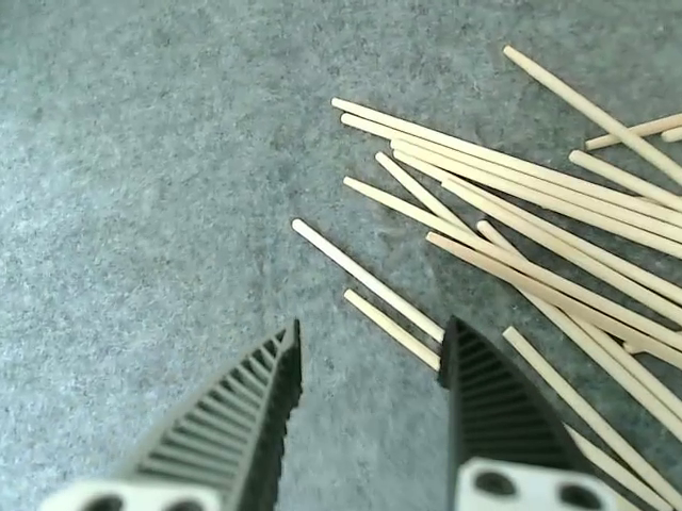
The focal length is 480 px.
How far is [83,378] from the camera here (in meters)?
0.251

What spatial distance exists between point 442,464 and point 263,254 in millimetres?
128

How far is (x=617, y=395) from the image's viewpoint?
7.72 inches

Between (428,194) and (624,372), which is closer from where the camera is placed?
(624,372)

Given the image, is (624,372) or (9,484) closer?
(624,372)

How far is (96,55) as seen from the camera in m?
0.306

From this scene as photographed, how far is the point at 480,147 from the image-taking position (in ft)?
0.757

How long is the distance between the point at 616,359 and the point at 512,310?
44 millimetres

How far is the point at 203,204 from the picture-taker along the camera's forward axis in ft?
0.855

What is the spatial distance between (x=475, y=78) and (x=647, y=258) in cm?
11.7

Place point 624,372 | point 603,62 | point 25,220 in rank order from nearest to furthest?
point 624,372
point 603,62
point 25,220

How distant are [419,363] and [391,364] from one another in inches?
0.49

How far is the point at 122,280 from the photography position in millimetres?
261

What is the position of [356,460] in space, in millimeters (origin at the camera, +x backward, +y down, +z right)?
(-212, 90, 8)

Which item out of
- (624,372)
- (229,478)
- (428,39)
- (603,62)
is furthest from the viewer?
(428,39)

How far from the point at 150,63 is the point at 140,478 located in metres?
0.277

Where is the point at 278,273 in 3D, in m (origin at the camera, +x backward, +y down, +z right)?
(-0.242, 0.008, -0.030)

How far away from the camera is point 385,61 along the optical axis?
0.259 m

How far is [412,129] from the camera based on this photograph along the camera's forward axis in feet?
0.795

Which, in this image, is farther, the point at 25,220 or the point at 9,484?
the point at 25,220

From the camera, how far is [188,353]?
0.242 meters

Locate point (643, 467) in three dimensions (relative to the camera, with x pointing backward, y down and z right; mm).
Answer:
(-186, 82, 118)

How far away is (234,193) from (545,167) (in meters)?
0.155
